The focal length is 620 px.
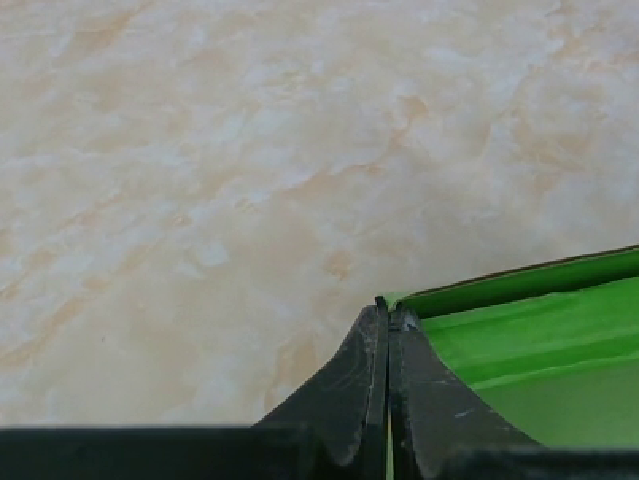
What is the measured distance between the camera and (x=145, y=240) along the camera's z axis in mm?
288

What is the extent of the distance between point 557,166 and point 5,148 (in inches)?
11.06

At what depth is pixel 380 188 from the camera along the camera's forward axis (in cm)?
29.6

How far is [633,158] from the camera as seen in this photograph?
29.3cm

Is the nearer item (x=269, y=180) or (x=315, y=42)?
(x=269, y=180)

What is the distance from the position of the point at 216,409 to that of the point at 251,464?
0.677 feet

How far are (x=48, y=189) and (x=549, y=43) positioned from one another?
288mm

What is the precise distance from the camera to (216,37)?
39.0 centimetres

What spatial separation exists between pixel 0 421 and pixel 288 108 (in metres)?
0.198

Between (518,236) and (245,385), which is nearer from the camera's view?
(245,385)

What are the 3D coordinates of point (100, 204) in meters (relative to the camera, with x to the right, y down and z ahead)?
(-0.102, -0.017, 0.305)

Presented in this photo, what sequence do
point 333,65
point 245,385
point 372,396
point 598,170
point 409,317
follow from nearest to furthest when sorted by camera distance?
point 372,396 < point 409,317 < point 245,385 < point 598,170 < point 333,65

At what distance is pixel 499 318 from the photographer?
146 mm

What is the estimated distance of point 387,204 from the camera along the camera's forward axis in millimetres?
288

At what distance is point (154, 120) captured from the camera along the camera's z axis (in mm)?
343

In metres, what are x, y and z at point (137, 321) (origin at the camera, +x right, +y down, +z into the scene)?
(-0.073, 0.033, 0.260)

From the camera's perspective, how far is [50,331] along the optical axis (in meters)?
0.261

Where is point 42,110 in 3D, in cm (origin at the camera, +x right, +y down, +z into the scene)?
(-15.1, -7.1, 35.6)

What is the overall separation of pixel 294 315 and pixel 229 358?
31 millimetres

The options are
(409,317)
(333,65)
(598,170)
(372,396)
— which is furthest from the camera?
(333,65)

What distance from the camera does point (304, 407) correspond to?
87 mm

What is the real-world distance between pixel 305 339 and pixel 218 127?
140mm

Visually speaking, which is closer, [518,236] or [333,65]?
[518,236]
